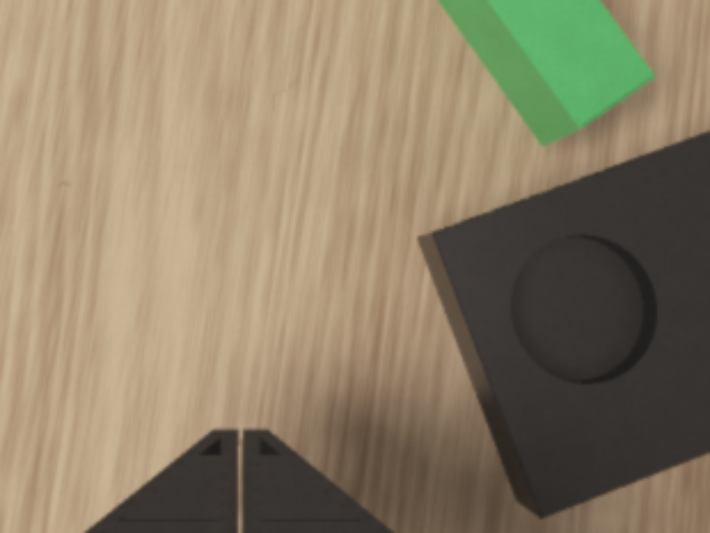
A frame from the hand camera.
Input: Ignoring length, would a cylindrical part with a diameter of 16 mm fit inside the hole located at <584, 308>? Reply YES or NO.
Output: YES.
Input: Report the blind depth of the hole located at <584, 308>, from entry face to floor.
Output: 8 mm.
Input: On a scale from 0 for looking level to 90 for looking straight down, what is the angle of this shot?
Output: 83°.
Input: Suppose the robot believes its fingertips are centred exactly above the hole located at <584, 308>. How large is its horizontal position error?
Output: 80 mm.
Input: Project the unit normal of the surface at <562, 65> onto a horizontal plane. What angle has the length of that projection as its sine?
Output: 0°.
